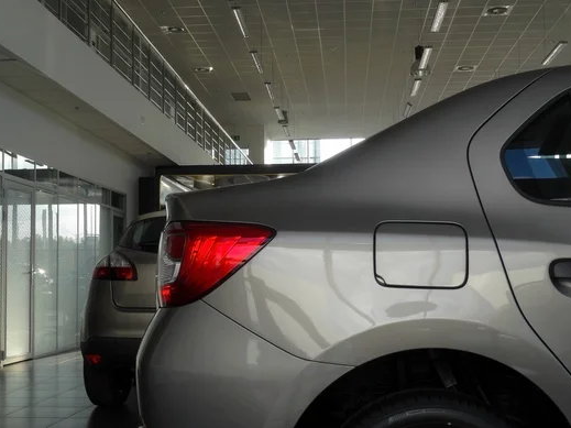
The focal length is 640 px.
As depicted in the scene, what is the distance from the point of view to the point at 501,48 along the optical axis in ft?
51.2

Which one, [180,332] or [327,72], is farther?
[327,72]

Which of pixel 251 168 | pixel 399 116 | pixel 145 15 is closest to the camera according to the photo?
pixel 145 15

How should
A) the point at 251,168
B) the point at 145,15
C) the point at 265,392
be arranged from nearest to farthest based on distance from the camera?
1. the point at 265,392
2. the point at 145,15
3. the point at 251,168

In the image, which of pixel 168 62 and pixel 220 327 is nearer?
pixel 220 327

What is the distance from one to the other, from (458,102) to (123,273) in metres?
3.19

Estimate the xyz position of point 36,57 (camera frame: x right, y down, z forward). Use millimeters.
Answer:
(-3210, -2017, 8399)

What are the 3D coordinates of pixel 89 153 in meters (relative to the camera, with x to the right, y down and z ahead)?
(-3.69, -1.14, 12.25)

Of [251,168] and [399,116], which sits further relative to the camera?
[399,116]

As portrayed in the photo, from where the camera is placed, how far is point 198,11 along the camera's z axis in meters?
13.3

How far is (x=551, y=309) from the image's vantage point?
1.52 metres

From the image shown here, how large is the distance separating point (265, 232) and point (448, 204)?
467 millimetres

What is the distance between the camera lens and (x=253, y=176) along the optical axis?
1622cm

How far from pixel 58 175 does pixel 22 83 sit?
87.7 inches

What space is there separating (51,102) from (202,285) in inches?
365

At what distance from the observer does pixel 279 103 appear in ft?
68.7

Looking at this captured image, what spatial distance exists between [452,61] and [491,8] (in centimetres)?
365

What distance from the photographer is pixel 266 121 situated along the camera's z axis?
24020mm

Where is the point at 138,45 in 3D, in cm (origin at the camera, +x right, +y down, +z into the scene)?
(-311, -355, 1369)

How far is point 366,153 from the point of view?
172cm

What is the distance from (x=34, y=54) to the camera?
8.35 m

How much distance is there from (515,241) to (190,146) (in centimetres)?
1619

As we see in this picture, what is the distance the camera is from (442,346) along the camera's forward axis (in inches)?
60.1
